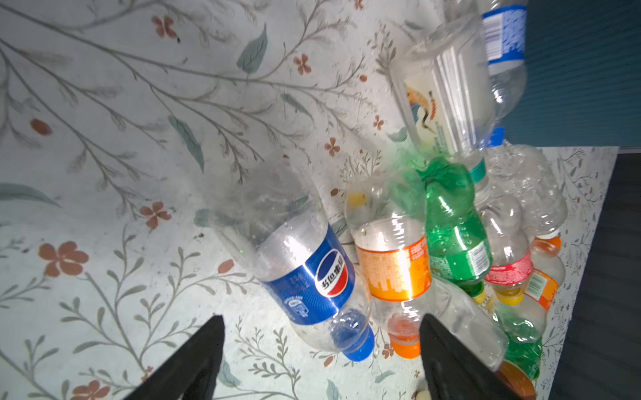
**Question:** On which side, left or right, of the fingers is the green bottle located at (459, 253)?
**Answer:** For the green bottle located at (459, 253), it's right.

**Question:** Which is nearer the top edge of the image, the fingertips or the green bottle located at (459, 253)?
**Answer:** The green bottle located at (459, 253) is nearer the top of the image than the fingertips.

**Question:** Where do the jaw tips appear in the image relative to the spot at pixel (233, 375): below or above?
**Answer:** The jaw tips appear above the spot at pixel (233, 375) in the image.

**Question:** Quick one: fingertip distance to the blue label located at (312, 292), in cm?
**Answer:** Around 4 centimetres, I'd say.

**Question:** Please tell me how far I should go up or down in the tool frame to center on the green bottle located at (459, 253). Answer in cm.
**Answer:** Move 4 centimetres down.

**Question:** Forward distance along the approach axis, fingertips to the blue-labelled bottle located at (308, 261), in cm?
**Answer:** About 4 centimetres.

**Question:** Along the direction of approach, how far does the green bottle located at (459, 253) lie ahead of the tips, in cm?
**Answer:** About 10 centimetres.

